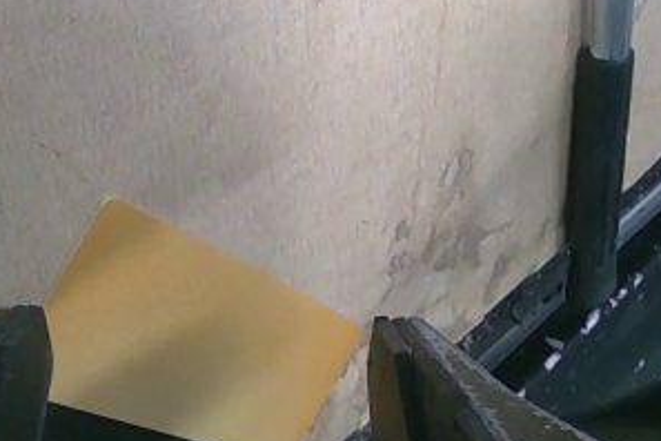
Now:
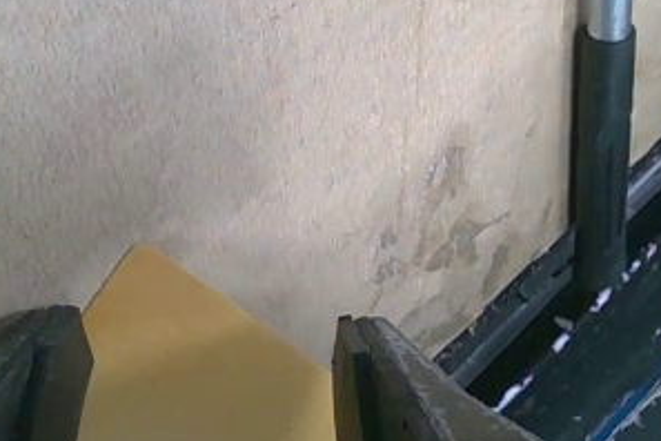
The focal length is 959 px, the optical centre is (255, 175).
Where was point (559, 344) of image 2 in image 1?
[551, 363]
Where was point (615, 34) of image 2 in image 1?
[616, 56]
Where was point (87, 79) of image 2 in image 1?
[151, 33]
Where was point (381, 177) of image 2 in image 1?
[400, 169]
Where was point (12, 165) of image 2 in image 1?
[78, 107]
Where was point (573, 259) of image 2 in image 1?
[565, 282]
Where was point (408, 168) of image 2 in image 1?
[424, 163]
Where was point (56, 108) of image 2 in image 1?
[122, 57]
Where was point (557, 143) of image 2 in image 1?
[557, 160]
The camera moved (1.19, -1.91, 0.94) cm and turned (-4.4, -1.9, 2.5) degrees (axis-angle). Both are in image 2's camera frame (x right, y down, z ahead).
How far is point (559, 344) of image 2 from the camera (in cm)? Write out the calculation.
Same point in image 1: (551, 363)
Lens distortion: small
With the camera's turn undone = (551, 363) rotated by (4.4, 1.9, -2.5) degrees = (589, 275)
Shift in y = 275 - 344 = -69 px
Pixels from centre = 275 - 175 = 100 px
Depth = (focal length × move down - pixels from centre × move ahead) / shift = (959 × (-1.91) - 100 × 0.94) / (-69) = (-1831.69 - 94) / (-69) = -1925.69 / (-69) = 27.9 cm
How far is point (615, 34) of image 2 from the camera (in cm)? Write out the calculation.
Same point in image 1: (616, 56)
Lens distortion: small
With the camera's turn undone = (616, 56) rotated by (4.4, 1.9, -2.5) degrees = (651, -39)
Shift in y = -39 - 34 = -73 px
Pixels from centre = -39 - 175 = -214 px
Depth = (focal length × move down - pixels from centre × move ahead) / shift = (959 × (-1.91) - (-214) × 0.94) / (-73) = (-1831.69 - (-201.16)) / (-73) = -1630.53 / (-73) = 22.3 cm
